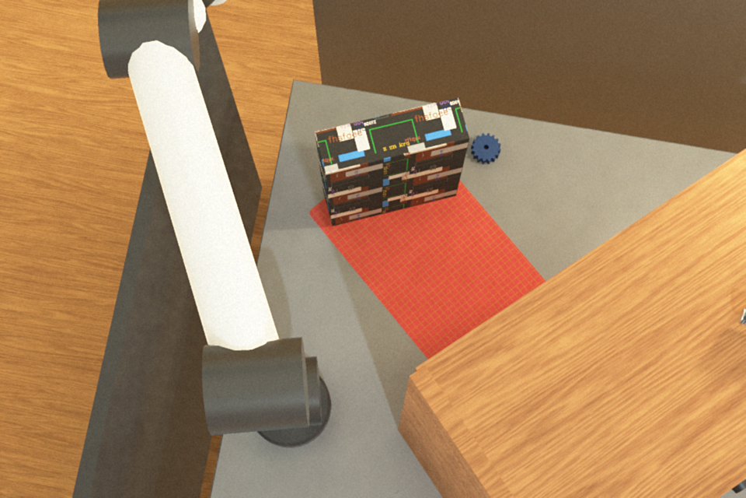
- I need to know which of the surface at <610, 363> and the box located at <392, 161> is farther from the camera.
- It's the box located at <392, 161>.
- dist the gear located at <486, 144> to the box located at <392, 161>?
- It comes to 1.0 feet.
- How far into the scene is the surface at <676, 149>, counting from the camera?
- Somewhere near 6.2 feet.
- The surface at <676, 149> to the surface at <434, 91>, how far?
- Around 2.0 feet.
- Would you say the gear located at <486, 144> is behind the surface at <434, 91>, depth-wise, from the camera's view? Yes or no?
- no
